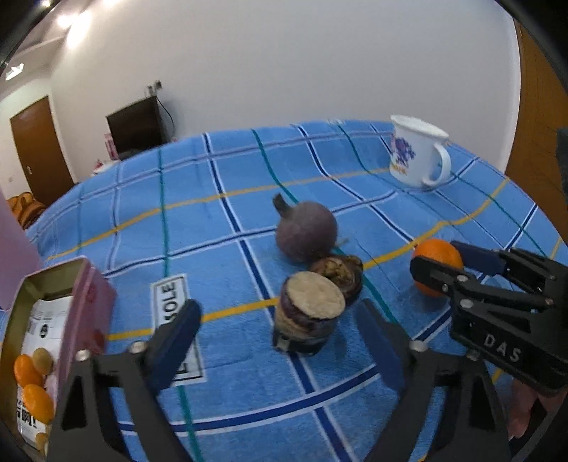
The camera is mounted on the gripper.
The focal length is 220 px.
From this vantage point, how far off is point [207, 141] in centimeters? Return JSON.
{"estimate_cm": 29.7}
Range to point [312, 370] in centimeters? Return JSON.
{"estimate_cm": 11.8}
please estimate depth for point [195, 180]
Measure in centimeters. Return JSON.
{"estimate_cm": 27.6}
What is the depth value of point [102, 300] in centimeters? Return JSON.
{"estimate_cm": 13.9}
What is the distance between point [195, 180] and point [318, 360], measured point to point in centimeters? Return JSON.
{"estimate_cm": 26.3}
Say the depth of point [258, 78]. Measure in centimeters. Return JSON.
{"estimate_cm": 101.8}
